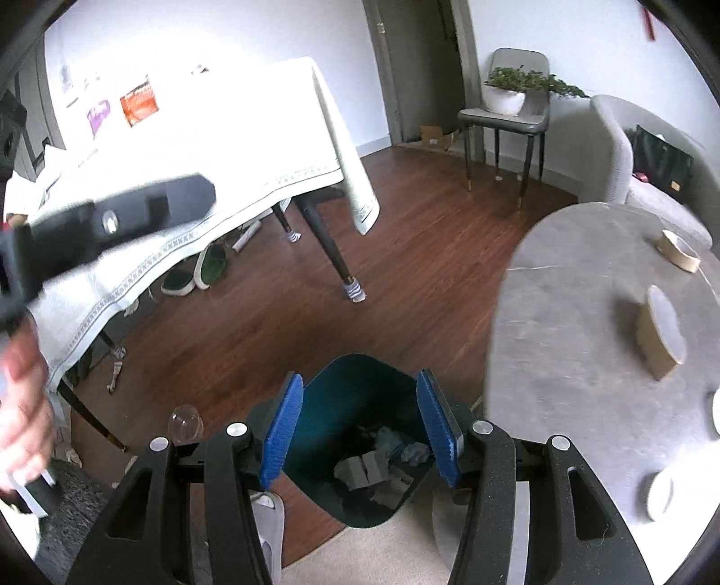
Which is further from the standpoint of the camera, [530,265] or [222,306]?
[222,306]

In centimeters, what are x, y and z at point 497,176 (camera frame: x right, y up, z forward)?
(83.9, 76.7, 139.4)

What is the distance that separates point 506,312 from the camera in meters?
0.151

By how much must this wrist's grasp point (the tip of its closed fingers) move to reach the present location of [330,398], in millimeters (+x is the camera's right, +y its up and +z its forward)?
(-52, -132, 338)

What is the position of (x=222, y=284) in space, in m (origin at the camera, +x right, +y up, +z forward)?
(-0.616, 0.085, 1.145)

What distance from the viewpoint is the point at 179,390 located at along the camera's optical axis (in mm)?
787

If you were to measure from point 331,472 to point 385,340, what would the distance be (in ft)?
1.301

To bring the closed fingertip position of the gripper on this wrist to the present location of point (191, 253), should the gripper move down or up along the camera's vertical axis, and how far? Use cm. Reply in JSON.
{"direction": "up", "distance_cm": 13.3}

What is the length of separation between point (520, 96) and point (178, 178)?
146.2 cm

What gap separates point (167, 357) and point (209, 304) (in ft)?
0.973

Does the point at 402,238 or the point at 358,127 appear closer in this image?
the point at 402,238

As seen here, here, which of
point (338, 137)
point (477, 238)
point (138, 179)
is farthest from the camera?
point (477, 238)

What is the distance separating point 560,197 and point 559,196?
0.070 feet

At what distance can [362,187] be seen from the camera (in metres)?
0.577

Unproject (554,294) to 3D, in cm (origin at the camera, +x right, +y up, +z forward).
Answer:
(13.0, 0.6, 15.1)

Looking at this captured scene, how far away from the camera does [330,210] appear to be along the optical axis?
4.611 ft

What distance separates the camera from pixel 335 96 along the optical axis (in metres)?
1.576

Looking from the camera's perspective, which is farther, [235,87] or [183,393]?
[183,393]

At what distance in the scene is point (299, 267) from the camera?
110.8 centimetres

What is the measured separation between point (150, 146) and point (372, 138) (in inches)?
80.53

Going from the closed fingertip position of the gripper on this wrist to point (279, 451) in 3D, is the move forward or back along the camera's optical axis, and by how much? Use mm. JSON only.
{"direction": "back", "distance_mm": 50}

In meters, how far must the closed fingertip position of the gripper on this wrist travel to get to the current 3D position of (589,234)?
0.240

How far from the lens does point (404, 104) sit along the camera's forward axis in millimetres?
1842

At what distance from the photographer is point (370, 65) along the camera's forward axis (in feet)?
5.122

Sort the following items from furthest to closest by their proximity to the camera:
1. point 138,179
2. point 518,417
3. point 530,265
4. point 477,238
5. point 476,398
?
1. point 477,238
2. point 476,398
3. point 138,179
4. point 530,265
5. point 518,417

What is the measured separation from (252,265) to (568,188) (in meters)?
1.780

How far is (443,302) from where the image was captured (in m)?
0.840
